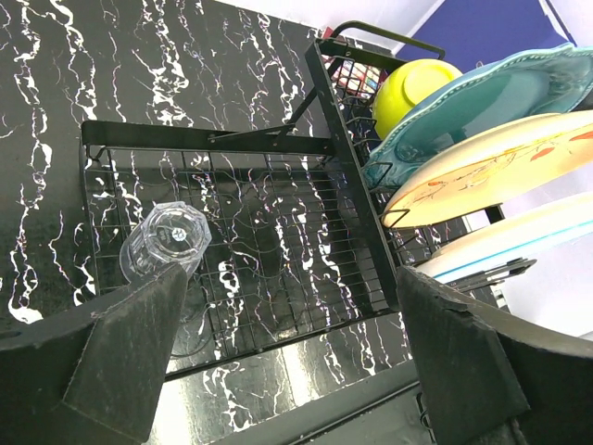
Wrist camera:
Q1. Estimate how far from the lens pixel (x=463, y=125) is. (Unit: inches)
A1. around 13.9 inches

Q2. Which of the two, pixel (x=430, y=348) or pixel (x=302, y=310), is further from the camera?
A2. pixel (x=302, y=310)

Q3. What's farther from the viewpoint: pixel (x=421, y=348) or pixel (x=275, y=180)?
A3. pixel (x=275, y=180)

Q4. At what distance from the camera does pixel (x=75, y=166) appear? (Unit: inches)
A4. around 17.0 inches

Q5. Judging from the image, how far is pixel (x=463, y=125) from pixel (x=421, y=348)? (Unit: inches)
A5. around 11.6 inches

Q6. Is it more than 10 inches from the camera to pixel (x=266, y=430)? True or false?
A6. true

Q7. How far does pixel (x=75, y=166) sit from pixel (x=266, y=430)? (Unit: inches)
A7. around 15.5 inches

